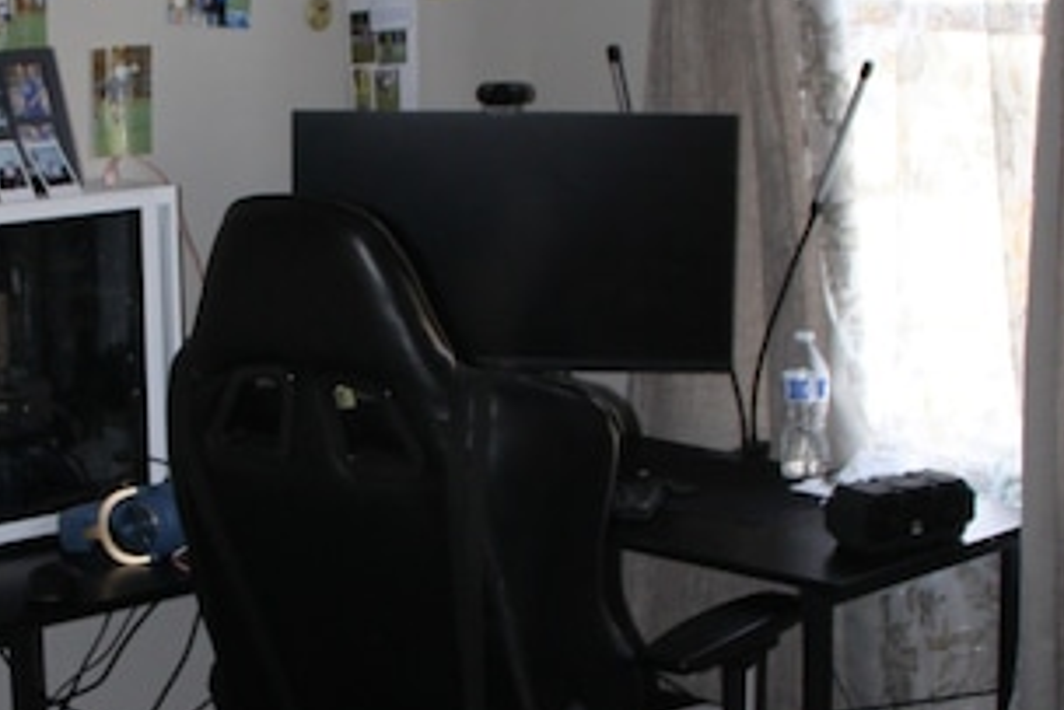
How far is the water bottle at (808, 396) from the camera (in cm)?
376.4
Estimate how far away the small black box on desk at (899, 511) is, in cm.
335.2
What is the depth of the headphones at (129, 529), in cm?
343.2
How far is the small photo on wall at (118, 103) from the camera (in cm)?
392.8
